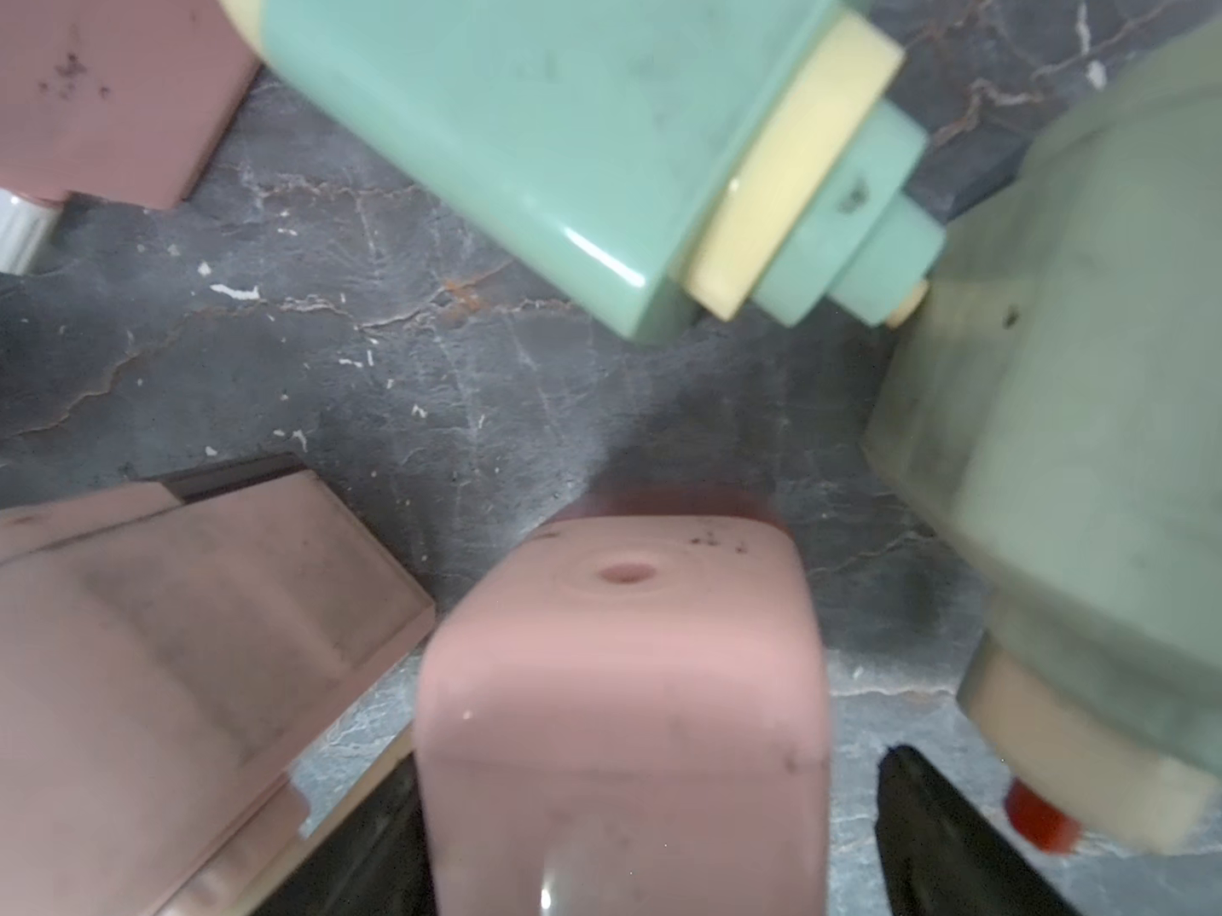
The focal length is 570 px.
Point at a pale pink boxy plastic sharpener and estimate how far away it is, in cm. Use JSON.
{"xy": [621, 720], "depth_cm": 6.5}
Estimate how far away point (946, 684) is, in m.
0.140
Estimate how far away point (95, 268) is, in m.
0.153
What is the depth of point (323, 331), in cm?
14.8
